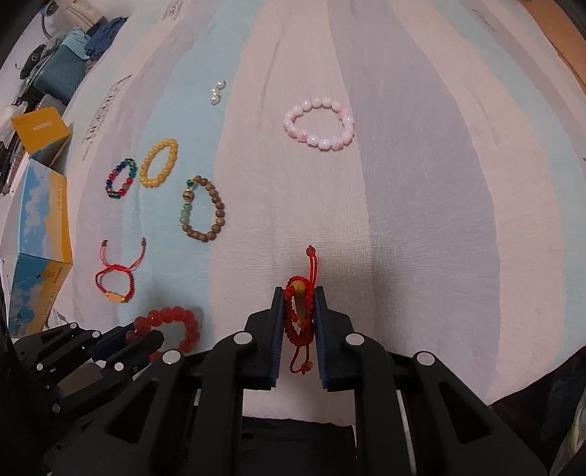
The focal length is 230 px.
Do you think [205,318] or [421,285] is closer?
[421,285]

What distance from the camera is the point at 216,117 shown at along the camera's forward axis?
0.816ft

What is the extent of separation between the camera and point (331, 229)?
7.82 inches

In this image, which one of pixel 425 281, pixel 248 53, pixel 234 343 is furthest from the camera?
pixel 248 53

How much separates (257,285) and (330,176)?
11.9cm

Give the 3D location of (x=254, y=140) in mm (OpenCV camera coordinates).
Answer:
(-42, -104, 230)

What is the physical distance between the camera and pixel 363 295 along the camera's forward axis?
185mm

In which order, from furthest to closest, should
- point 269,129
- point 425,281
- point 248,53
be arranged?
point 248,53 → point 269,129 → point 425,281

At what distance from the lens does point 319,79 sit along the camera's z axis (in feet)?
0.784

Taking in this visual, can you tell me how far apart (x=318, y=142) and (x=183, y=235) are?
16.6cm

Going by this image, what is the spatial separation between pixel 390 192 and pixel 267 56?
278 mm

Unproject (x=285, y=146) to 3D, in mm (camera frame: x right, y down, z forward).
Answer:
(-8, -93, 222)

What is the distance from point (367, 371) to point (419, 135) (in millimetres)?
235

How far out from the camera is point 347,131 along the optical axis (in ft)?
0.680

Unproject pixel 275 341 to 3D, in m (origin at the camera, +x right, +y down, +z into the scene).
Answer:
(-0.007, 0.038, 0.079)

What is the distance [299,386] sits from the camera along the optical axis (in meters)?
0.180

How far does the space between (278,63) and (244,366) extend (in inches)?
13.69

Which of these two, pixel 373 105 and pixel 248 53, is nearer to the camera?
pixel 373 105

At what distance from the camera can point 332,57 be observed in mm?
249

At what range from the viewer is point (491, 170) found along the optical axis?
18.2cm

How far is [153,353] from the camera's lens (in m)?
0.141

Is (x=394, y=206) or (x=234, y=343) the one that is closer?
(x=234, y=343)

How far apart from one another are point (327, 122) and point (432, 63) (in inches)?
8.83
